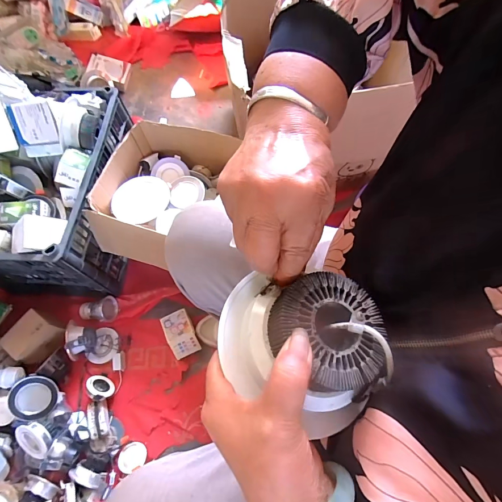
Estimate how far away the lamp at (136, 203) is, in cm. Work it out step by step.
Edge pixels: (111, 200), (169, 200)
Real size ≈ 14.4 cm
Size in the image = 169 - 111 = 58 px
Focal length ≈ 320 px
Depth = focal length * real size / size in the image = 320 * 14.4 / 58 = 79.4 cm
